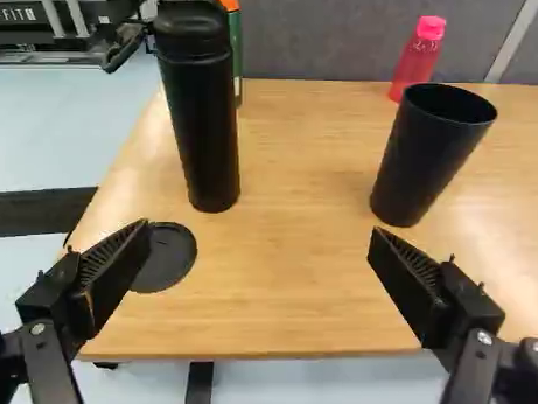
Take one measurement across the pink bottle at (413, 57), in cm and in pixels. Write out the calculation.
Physical size ≈ 6.6 cm
Edge pixels: (401, 53), (433, 65)
Size in the image = sqrt((433 - 401)^2 + (65 - 53)^2) = 34 px
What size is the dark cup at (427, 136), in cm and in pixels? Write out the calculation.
Physical size ≈ 17.5 cm
Edge pixels: (374, 212), (461, 89)
Size in the image = sqrt((461 - 374)^2 + (212 - 89)^2) = 151 px
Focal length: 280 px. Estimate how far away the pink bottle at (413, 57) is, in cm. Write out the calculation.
Distance from the camera = focal length * physical size / size in the image = 280 * 6.6 / 34 = 54.4 cm
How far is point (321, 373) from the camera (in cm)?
77.2
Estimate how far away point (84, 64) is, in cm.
239.1
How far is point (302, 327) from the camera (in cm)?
27.1
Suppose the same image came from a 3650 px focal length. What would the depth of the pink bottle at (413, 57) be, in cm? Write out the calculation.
Distance from the camera = focal length * physical size / size in the image = 3650 * 6.6 / 34 = 708.5 cm
